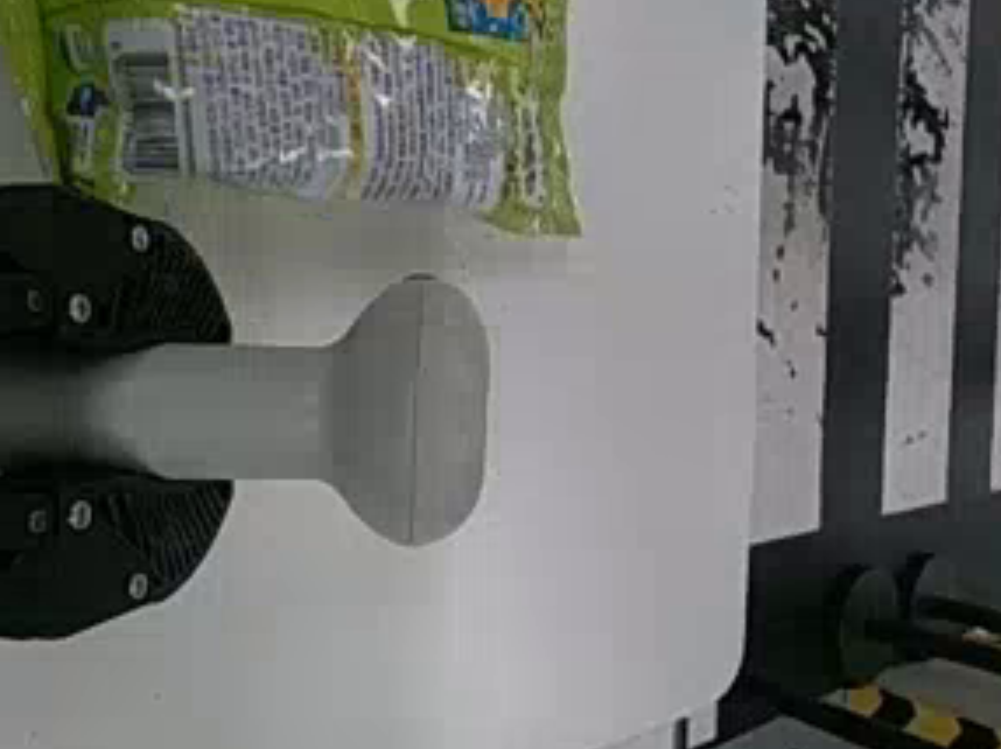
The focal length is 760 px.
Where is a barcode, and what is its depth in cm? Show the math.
Pixel: (152, 155)
Endpoints: (142, 55), (155, 173)
Size in pixels = √((155 − 142)² + (173 − 55)²) = 119 px
True size ≈ 3.3 cm
Depth = focal length × true size / size in pixels = 760 × 3.3 / 119 = 21.1 cm
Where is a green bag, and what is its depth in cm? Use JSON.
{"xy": [372, 96], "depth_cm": 25.6}
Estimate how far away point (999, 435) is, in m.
2.541
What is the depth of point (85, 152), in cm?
22.2
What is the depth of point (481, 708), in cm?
37.1
